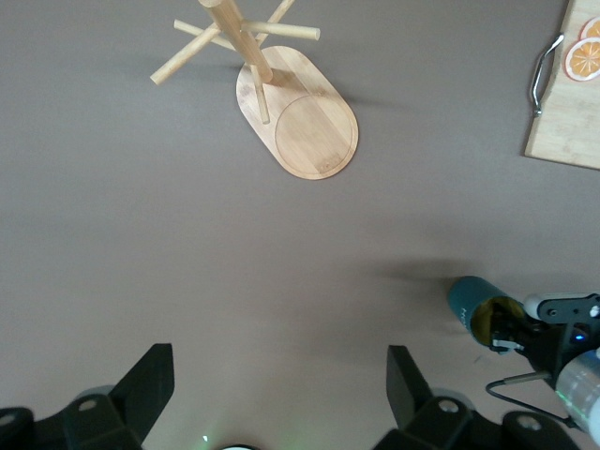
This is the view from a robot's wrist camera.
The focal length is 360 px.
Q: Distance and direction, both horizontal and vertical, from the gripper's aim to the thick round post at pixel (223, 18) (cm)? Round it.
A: 6 centimeters to the left, 23 centimeters up
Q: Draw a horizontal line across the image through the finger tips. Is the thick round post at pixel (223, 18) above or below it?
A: above
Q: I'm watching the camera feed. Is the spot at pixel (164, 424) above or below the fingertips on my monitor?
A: below
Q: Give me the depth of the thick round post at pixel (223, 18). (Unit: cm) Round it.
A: 31 centimeters
